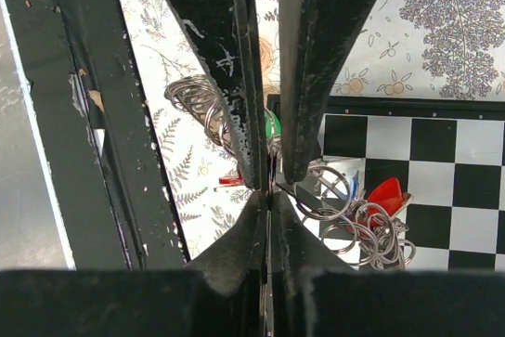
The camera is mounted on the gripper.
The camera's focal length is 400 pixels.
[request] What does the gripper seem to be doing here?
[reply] Possibly picking up or sorting metal rings
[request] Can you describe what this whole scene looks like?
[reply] Two dark, worn gripper fingers reach over a surface that is partly covered in a pale botanical print and partly in a black and white checkered pattern. Tangled bunches of metal rings lie near the fingertips, along with small red and green items. A dark, scuffed strip runs down the left side.
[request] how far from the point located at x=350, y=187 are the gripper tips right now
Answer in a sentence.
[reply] The straight-line distance between the gripper tips and the point located at x=350, y=187 is 193 mm.
